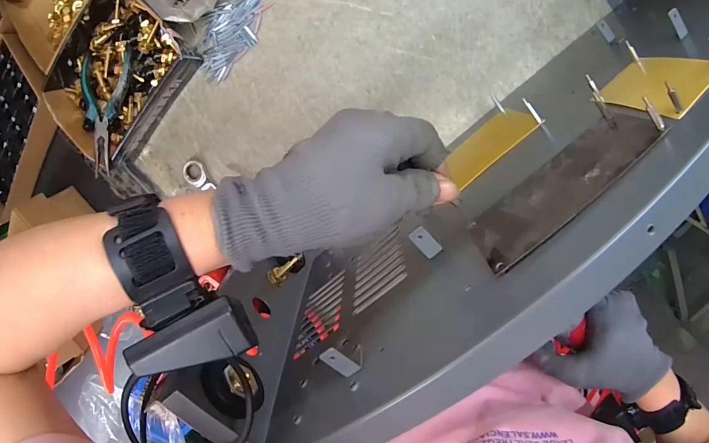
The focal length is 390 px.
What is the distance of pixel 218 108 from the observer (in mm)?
439

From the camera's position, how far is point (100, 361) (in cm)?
22.5

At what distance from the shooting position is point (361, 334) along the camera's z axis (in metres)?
0.254

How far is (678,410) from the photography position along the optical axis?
0.223 meters

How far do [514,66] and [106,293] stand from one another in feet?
1.483

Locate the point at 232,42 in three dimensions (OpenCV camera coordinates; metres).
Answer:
(-0.150, -0.208, 0.410)

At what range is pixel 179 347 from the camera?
0.555ft

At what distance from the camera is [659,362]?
0.238 m

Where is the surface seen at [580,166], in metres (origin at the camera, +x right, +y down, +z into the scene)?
(0.131, -0.031, 0.197)

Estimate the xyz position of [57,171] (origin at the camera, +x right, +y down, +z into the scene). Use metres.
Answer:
(-0.471, -0.069, 0.475)

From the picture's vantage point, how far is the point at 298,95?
0.431 m

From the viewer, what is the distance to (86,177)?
47.8 centimetres

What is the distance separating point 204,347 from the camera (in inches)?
6.79
